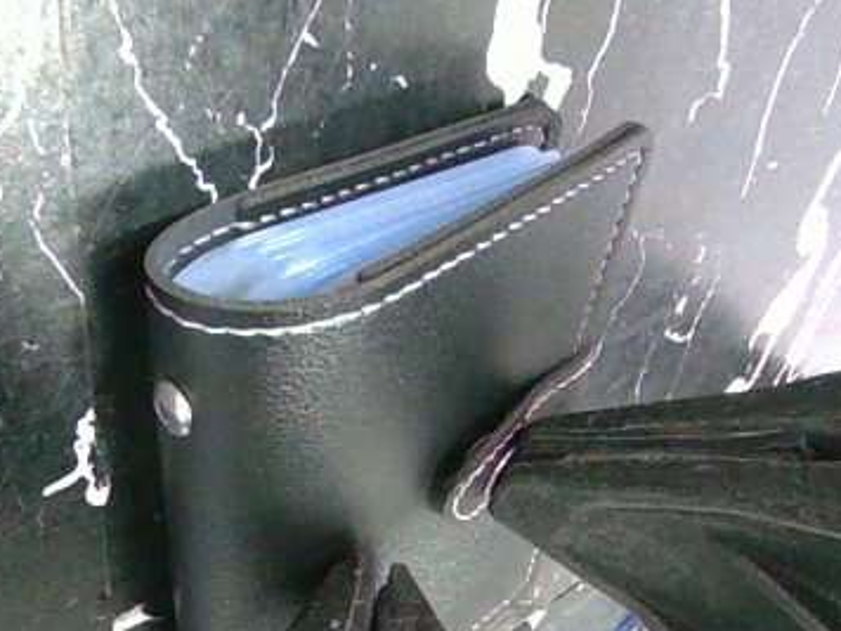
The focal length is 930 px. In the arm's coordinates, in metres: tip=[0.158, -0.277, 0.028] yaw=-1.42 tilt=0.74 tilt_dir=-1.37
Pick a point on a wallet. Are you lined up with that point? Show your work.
Wallet: pixel (364, 317)
Spot straight below the gripper: (306, 513)
Gap right in the picture: about -0.004 m
Gap up in the picture: about 0.057 m
Picture right, in the arm's axes = (cos(yaw), sin(yaw)) = (cos(-1.42), sin(-1.42)) = (0.150, -0.989)
Picture up, in the arm's axes = (-sin(yaw), cos(yaw)) = (0.989, 0.150)
Move = gap right * picture right + gap up * picture up = -0.004 * (0.150, -0.989) + 0.057 * (0.989, 0.150) = (0.056, 0.013) m
Target = tip + move = (0.158, -0.277) + (0.056, 0.013) = (0.214, -0.264) m
Length of the move = sqrt(0.056^2 + 0.013^2) = 0.057 m
Lined up (within 0.02 m)? 0.057 >= 0.02, so no
